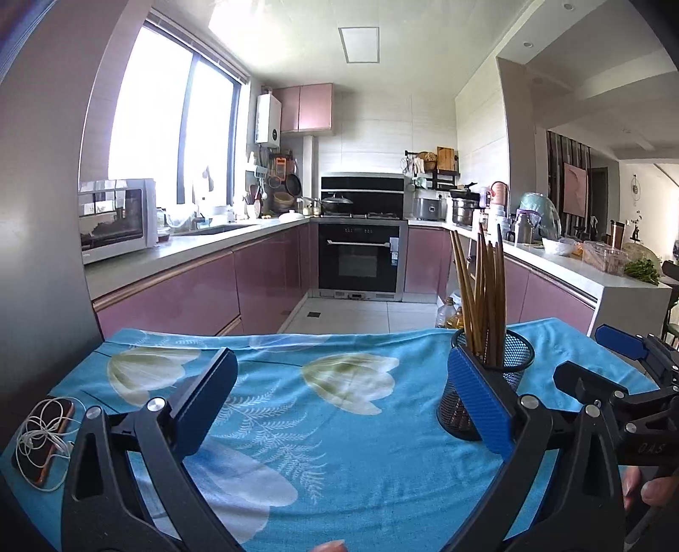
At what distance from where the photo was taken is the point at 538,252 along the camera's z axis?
33.64 inches

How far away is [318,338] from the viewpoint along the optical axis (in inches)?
15.74

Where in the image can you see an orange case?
(44,442)

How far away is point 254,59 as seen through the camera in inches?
64.34

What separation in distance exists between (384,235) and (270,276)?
1.189 metres

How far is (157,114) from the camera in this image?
108.3cm

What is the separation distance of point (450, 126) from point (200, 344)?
315.1 centimetres

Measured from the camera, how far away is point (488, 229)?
64.51 inches

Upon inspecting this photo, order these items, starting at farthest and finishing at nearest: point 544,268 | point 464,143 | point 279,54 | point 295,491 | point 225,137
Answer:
1. point 464,143
2. point 225,137
3. point 279,54
4. point 544,268
5. point 295,491

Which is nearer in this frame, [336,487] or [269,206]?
[336,487]

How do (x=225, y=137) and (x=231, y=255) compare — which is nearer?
(x=231, y=255)

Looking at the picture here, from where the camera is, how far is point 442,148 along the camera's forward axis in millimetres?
2530

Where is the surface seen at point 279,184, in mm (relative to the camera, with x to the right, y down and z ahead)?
(-682, -972, 2681)

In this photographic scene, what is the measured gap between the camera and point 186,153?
1501 mm

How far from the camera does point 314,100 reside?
2.335 meters

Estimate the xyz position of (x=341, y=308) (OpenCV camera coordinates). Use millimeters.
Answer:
(-3, 310, 2367)

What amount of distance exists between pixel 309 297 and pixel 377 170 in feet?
5.111

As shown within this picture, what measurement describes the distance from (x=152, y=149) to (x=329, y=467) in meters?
1.748
